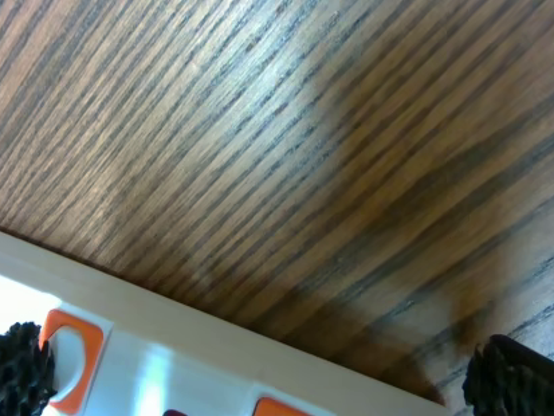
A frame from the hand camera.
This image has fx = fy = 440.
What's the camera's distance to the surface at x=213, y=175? 10.7 centimetres
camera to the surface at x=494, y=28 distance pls 8.6 centimetres
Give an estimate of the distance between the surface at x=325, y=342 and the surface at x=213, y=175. 5.1 centimetres
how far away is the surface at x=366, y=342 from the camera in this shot 11.0 centimetres
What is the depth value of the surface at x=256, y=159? 10.3 centimetres
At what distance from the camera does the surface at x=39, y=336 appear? 10.3 centimetres
